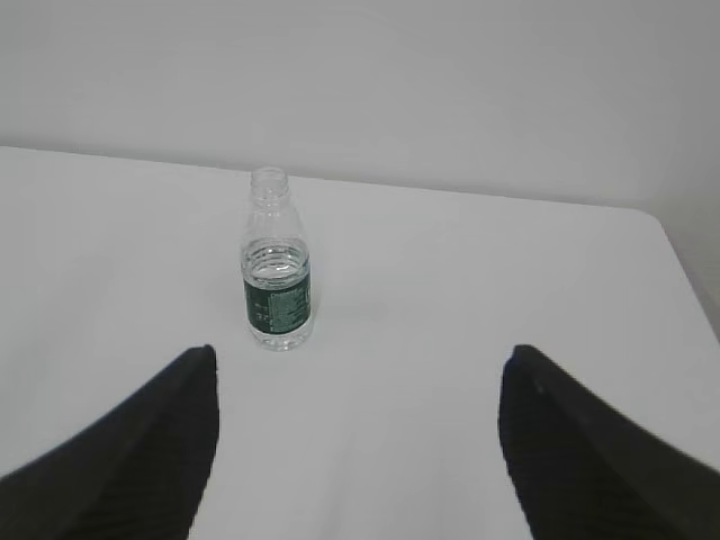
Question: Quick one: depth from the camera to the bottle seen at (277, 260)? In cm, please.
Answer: 46.2 cm

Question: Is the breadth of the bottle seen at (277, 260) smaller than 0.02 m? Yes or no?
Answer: no

